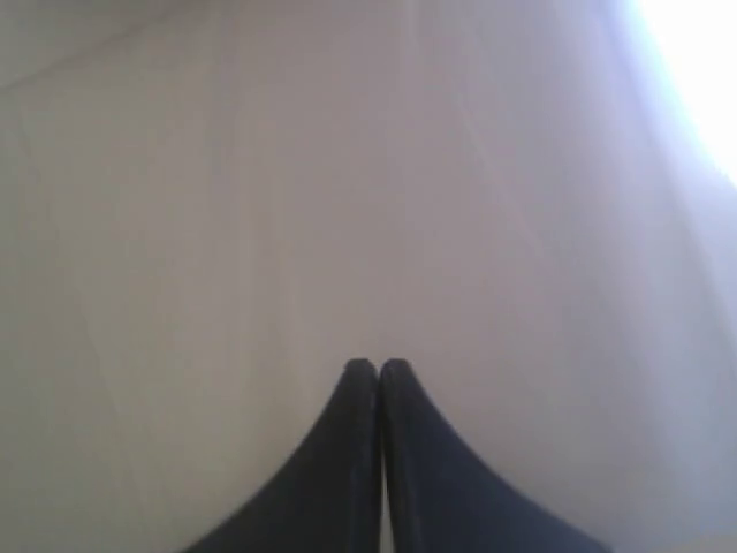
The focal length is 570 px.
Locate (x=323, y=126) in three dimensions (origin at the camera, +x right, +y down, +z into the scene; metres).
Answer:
(-0.060, -0.172, 0.771)

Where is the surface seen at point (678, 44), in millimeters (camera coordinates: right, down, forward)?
(383, -256, 704)

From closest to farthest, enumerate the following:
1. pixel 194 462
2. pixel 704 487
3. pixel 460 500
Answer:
1. pixel 460 500
2. pixel 704 487
3. pixel 194 462

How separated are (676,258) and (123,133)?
2.490 feet

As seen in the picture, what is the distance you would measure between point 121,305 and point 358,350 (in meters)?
0.353

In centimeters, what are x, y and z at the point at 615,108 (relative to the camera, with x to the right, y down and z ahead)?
(31.6, -18.3, 72.8)

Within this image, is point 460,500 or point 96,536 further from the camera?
point 96,536

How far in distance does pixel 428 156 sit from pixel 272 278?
0.275 m

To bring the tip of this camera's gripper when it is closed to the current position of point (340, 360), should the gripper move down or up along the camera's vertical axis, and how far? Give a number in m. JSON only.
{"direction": "down", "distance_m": 0.116}

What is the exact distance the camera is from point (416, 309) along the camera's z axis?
0.773m

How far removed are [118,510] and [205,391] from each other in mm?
230

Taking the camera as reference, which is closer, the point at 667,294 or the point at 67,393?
the point at 667,294

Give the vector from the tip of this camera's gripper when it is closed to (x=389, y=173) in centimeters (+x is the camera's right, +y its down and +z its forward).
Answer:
(2.9, -14.1, 64.8)

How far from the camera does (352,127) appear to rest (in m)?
0.767

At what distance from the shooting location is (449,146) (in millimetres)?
756

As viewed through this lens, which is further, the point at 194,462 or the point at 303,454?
the point at 194,462

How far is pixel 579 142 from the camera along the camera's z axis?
738 mm

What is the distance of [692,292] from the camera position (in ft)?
2.368

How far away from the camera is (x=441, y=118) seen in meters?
0.753

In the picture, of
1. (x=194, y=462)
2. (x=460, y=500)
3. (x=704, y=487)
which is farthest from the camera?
(x=194, y=462)

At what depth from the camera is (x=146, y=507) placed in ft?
2.768

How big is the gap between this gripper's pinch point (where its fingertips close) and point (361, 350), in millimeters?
672

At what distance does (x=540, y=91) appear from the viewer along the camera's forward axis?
736 mm

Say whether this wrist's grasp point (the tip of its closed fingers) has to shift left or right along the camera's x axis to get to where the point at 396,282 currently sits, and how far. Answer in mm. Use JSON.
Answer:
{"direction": "right", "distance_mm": 39}

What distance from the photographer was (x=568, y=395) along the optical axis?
0.742 meters

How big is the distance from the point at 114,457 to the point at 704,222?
0.877 metres

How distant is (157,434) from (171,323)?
0.168 metres
